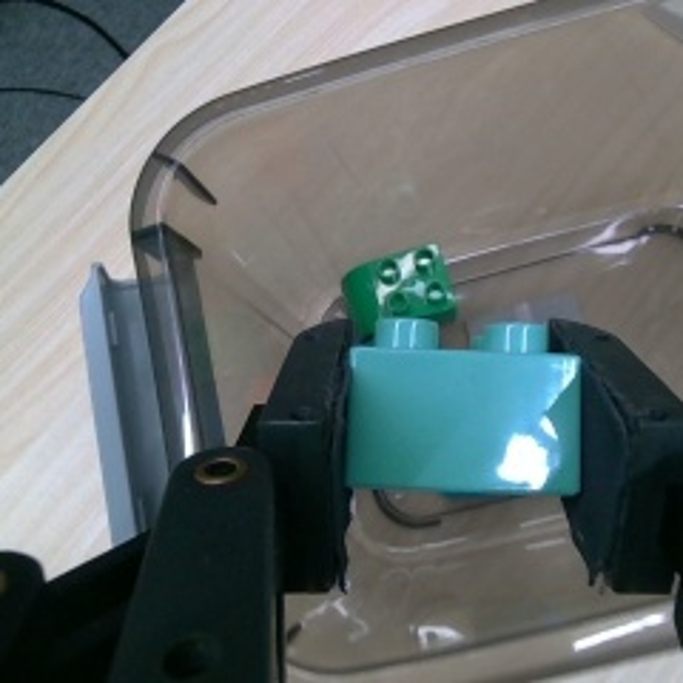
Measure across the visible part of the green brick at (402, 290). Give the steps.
Physical size ≈ 4.8 cm
Edges: (345, 305), (450, 279)
Size in the image = √((450 − 345)² + (305 − 279)²) = 108 px
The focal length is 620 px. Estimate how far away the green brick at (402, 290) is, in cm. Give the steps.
Depth = focal length × physical size ÷ size in the image = 620 × 4.8 ÷ 108 = 27.6 cm
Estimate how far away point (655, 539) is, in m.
0.08
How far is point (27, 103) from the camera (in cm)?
110.5
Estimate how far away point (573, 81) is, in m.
0.20
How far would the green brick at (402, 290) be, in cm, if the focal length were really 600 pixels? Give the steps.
Depth = focal length × physical size ÷ size in the image = 600 × 4.8 ÷ 108 = 26.7 cm
